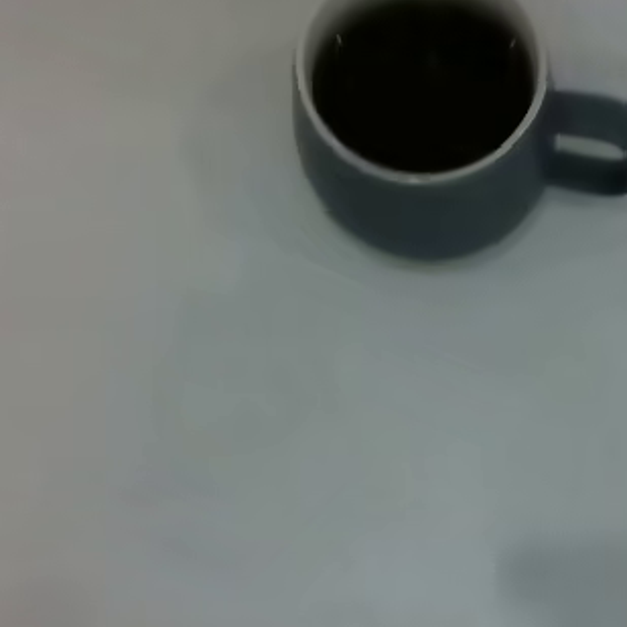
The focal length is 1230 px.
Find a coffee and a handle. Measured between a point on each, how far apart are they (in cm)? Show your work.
Coffee: pixel (421, 82), depth: about 43.8 cm
Handle: pixel (579, 114), depth: about 45.8 cm
Offset in the image plane: about 5.8 cm
Depth offset = 45.8 - 43.8 = 2.0 cm
Distance = sqrt(offset in the image plane^2 + depth offset^2) = sqrt(5.8^2 + 2.0^2) = 6.1 cm
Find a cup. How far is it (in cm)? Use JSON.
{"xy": [443, 210], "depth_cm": 41.3}
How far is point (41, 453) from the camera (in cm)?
44.2
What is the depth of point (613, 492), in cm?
45.3
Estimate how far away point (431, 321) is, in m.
0.457
